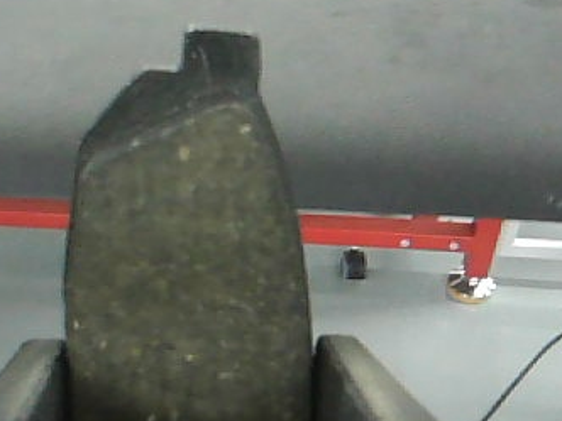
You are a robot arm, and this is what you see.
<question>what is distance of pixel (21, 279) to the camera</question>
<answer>166.5 cm</answer>
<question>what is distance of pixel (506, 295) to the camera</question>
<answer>150.9 cm</answer>
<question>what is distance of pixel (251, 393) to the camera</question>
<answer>11.4 cm</answer>
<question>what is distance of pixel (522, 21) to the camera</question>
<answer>66.1 cm</answer>
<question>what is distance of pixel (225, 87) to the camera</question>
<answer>11.5 cm</answer>
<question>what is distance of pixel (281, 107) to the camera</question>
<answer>57.5 cm</answer>
